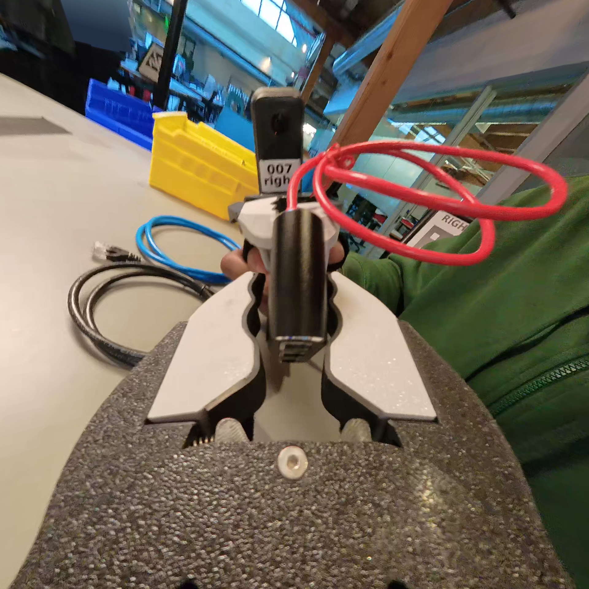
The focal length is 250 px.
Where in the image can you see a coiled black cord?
[95,318]

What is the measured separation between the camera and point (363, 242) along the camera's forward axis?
4.34 meters

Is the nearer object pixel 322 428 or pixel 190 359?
pixel 190 359

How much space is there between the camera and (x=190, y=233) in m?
0.36

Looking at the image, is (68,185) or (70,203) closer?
(70,203)

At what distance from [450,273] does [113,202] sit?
45.2 centimetres

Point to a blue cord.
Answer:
(178, 222)

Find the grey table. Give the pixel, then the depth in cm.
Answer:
(48, 286), 18.9 cm

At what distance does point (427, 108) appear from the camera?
4041 mm

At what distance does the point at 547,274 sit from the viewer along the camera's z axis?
24.4 centimetres

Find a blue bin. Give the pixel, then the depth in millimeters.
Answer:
(117, 109), 593 millimeters

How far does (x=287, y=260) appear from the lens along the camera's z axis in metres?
0.10

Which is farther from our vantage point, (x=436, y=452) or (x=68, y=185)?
(x=68, y=185)

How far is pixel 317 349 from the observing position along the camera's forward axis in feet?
0.30

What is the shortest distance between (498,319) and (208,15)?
682.2 cm

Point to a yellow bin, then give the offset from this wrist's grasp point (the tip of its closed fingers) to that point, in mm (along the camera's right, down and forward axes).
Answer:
[197, 172], offset (-159, -190, 262)

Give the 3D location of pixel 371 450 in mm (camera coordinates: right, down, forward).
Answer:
(16, 33, 51)

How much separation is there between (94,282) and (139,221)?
5.36 inches

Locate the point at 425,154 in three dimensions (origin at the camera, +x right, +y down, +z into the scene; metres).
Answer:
(1.641, -1.760, 3.099)

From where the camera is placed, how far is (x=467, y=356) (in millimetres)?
261

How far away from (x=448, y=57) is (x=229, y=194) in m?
4.43

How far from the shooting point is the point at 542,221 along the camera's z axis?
0.27 meters

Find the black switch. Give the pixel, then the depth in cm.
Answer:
(296, 286), 9.0 cm
